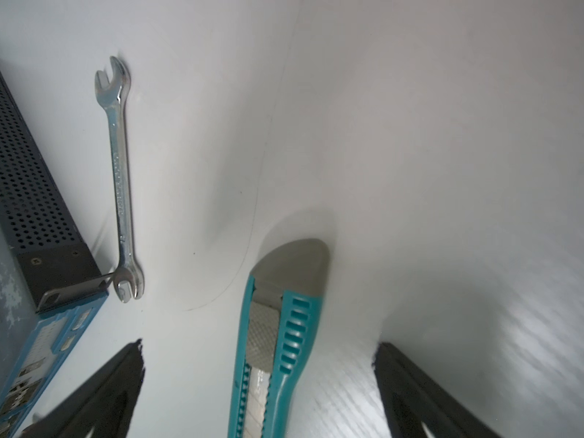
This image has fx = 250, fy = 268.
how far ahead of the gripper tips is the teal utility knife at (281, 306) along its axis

~1.4 centimeters

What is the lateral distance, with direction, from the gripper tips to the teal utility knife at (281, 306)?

right 0.9 centimeters

